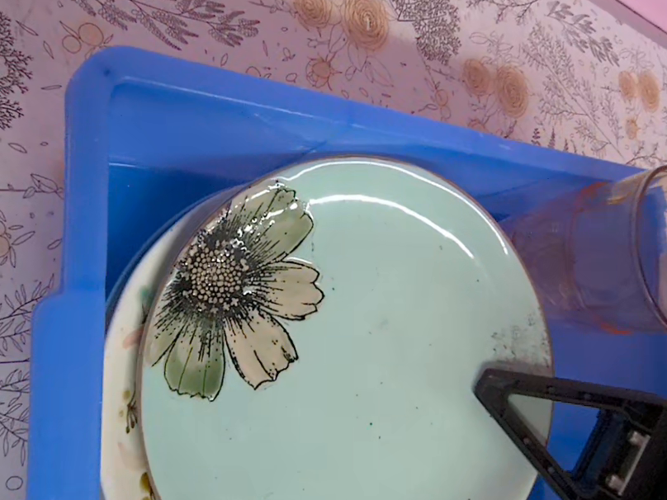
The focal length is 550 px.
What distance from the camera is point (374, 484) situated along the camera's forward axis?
10.79 inches

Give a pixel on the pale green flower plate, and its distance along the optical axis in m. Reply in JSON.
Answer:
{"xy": [342, 417], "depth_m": 0.273}

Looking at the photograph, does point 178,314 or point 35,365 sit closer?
point 35,365

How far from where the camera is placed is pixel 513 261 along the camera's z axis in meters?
0.286

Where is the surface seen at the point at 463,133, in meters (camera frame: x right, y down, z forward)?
(0.061, -0.052, 0.270)

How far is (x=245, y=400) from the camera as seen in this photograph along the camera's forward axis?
255mm

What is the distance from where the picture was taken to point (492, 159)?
11.27 inches

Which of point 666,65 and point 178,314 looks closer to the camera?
point 178,314

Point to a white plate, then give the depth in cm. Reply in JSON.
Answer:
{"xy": [123, 409], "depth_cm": 22.3}

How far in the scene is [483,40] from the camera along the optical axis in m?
0.441

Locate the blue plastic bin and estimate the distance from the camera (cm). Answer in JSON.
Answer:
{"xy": [59, 349], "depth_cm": 16.4}

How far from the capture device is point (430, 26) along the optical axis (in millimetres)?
408

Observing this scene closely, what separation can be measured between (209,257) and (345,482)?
0.400ft

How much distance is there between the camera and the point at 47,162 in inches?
10.01

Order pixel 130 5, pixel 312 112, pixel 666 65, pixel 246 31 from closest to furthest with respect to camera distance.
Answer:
pixel 312 112 → pixel 130 5 → pixel 246 31 → pixel 666 65

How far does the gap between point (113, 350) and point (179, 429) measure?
0.044 meters

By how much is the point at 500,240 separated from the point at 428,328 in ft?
0.181

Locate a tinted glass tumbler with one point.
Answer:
(607,255)

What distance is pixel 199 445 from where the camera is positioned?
241mm

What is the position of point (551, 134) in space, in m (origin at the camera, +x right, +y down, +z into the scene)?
(0.182, -0.091, 0.479)

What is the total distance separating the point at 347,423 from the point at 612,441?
12.4cm
